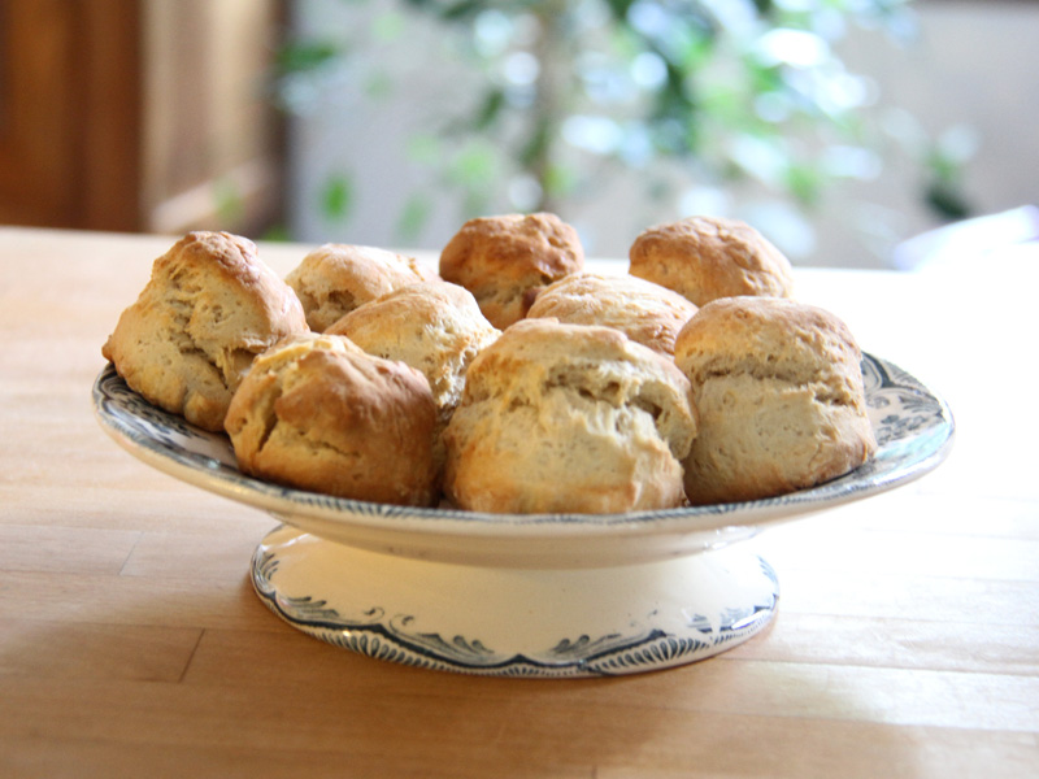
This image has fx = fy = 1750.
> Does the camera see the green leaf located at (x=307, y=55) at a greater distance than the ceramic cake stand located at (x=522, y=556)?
yep
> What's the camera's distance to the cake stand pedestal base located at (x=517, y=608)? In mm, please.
458 millimeters
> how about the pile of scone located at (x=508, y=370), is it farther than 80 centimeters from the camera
nope
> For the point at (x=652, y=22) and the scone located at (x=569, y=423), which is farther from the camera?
the point at (x=652, y=22)
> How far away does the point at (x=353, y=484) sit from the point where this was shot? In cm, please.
43.1 centimeters
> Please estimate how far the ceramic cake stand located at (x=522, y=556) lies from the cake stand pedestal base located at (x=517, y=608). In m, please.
0.042 meters
